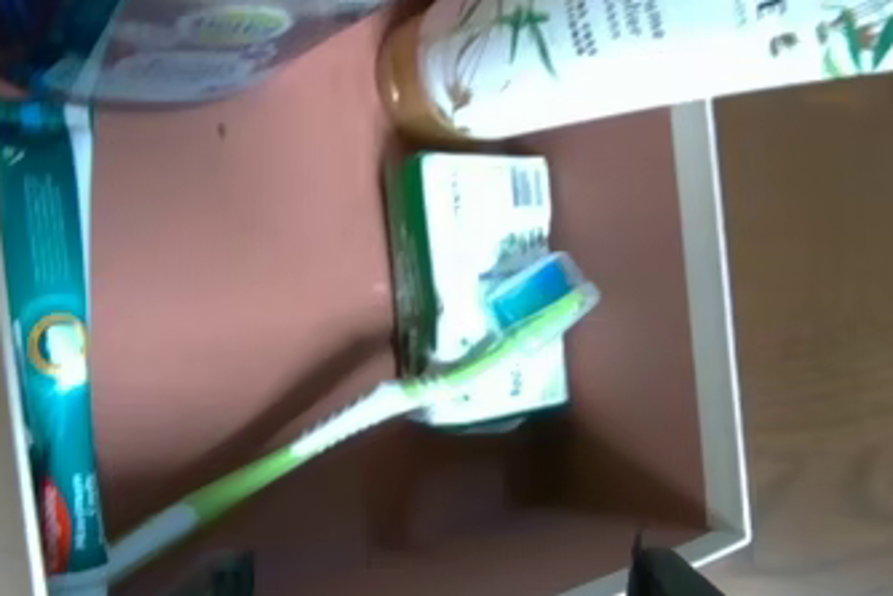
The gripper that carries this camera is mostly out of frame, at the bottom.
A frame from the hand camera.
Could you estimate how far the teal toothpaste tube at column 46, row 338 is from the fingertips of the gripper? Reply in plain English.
The gap from the gripper tips to the teal toothpaste tube at column 46, row 338 is around 0.145 meters.

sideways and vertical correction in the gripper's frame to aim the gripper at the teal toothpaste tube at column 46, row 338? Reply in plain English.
The alignment correction needed for the teal toothpaste tube at column 46, row 338 in the tool frame is 0.089 meters to the left and 0.031 meters down.

